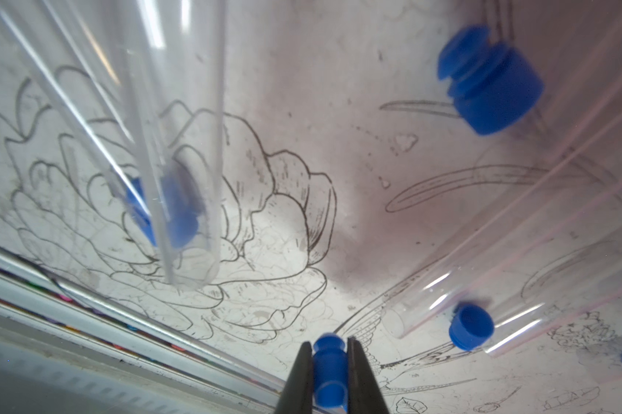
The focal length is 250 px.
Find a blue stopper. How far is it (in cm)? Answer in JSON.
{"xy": [472, 329], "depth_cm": 11.3}
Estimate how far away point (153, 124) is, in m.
0.073
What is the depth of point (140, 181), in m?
0.085
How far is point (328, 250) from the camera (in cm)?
10.2
